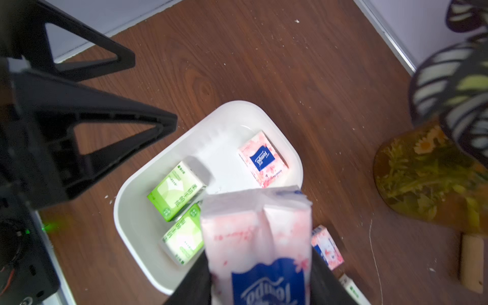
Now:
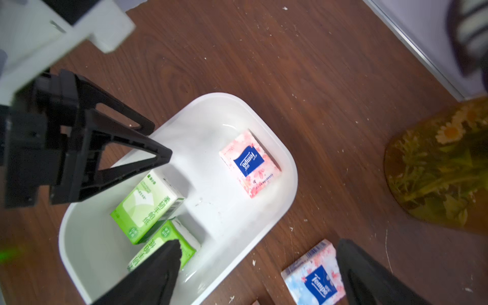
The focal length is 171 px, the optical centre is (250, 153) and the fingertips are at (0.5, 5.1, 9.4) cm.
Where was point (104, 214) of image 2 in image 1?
[141, 196]
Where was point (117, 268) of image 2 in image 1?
[154, 239]
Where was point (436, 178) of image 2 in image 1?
[413, 180]
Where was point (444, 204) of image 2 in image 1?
[418, 201]
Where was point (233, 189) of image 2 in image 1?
[248, 180]
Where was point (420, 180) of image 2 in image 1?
[401, 181]
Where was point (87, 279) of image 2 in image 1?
[135, 246]
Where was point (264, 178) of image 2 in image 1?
[275, 173]
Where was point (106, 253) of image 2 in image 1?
[145, 227]
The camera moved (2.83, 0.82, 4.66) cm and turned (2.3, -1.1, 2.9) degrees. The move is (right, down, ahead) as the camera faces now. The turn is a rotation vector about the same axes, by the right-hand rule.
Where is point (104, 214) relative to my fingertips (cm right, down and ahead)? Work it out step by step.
In image 1: (141, 196)
Lens distortion: small
Without the rotation = (141, 196) rotated by (-2.3, 1.1, -2.9) degrees = (147, 208)
Parallax in x = 147 - 104 = 43 px
Pixels from centre = 147 - 250 = -103 px
Depth = (focal length × move right - pixels from centre × move ahead) / parallax = (171 × 2.83 - (-103) × 4.66) / 43 = (483.93 - (-479.98)) / 43 = 963.91 / 43 = 22.4 cm
Right of the camera ≈ -19.2 cm
Down from the camera ≈ 7.5 cm
Offset = (right, down, depth) - fingertips = (-19.2, 7.5, 22.4) - (0.5, 5.1, 9.4) = (-19.7, 2.4, 13.0) cm
Between the fingers? no
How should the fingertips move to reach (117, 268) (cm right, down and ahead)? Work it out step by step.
In image 1: (154, 239)
Lens distortion: small
Without the rotation = (154, 239) rotated by (-2.3, 1.1, -2.9) degrees = (161, 252)
Parallax in x = 161 - 117 = 44 px
Pixels from centre = 161 - 250 = -89 px
Depth = (focal length × move right - pixels from centre × move ahead) / parallax = (171 × 2.83 - (-89) × 4.66) / 44 = (483.93 - (-414.74)) / 44 = 898.67 / 44 = 20.4 cm
Right of the camera ≈ -16.0 cm
Down from the camera ≈ 12.8 cm
Offset = (right, down, depth) - fingertips = (-16.0, 12.8, 20.4) - (0.5, 5.1, 9.4) = (-16.5, 7.7, 11.0) cm
Between the fingers? no
